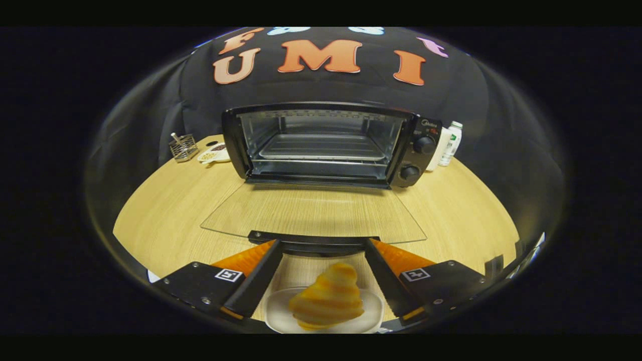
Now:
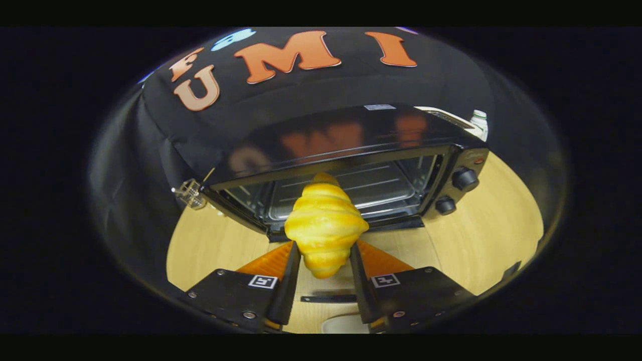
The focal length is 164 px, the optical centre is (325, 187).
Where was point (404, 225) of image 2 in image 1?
[371, 186]
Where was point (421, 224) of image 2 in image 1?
[387, 188]
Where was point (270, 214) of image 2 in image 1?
[260, 154]
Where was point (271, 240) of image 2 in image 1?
[246, 182]
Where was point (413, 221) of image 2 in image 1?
[380, 184]
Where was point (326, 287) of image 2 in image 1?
[293, 228]
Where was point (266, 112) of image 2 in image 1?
[274, 93]
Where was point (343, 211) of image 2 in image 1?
moved
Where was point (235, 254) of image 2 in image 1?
[207, 195]
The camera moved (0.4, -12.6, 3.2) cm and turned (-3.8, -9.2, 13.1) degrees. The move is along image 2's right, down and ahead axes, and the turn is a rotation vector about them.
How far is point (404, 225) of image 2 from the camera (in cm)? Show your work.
Match in image 1: (371, 186)
Lens distortion: too large to triangulate
Estimated depth ≈ 25.1 cm
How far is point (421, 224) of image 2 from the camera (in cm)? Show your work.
Match in image 1: (387, 188)
Lens distortion: too large to triangulate
Estimated depth ≈ 24.2 cm
